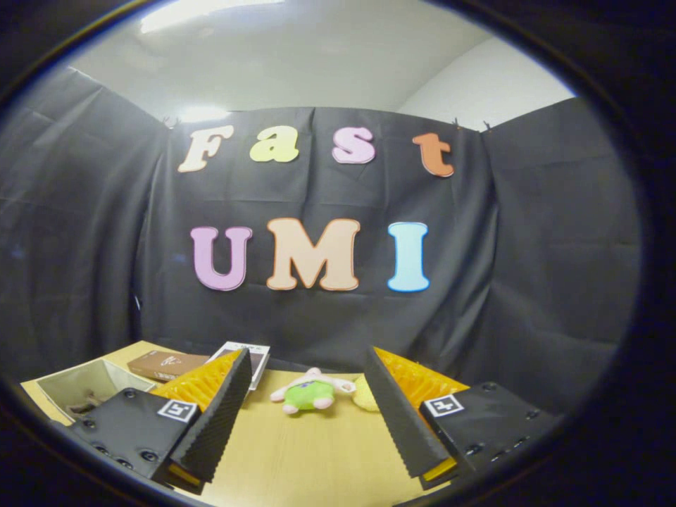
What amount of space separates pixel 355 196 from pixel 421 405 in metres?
0.949

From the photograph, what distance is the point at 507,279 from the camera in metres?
0.803

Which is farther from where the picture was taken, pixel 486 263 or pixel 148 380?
pixel 486 263

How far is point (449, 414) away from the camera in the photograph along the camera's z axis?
0.057 metres

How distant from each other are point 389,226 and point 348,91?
2.084m

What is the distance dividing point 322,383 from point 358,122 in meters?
1.277

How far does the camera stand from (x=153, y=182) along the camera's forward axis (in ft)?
3.037

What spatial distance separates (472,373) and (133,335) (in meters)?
1.681

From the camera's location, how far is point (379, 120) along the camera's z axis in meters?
1.020

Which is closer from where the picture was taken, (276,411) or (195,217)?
(276,411)

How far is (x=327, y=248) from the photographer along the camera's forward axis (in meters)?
0.925

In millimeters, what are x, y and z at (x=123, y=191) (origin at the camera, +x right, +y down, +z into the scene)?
(-1053, -381, 740)

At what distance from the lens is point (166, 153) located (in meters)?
0.978

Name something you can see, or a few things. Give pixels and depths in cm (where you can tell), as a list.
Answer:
- white-edged card (257, 357): 62.1 cm
- brown flat box (164, 365): 48.8 cm
- pale wooden table (305, 465)
- black cloth wall (312, 324): 89.7 cm
- open grey box (89, 383)

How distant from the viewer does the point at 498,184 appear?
36.12 inches

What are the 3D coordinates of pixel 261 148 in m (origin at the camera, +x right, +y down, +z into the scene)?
(-0.361, -0.602, 0.993)

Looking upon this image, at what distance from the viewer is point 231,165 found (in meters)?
0.983

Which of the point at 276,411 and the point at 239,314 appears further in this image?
the point at 239,314
